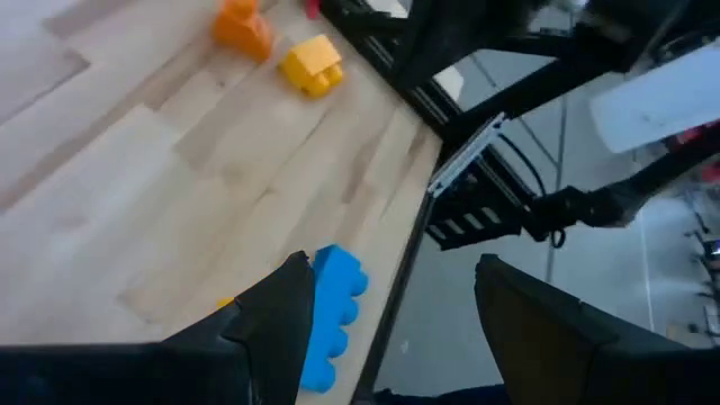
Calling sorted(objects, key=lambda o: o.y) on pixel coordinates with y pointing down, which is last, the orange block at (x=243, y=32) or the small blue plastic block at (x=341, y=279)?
The small blue plastic block.
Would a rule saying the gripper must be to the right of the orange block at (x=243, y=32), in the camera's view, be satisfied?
Yes.
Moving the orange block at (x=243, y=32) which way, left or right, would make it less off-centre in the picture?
Right.
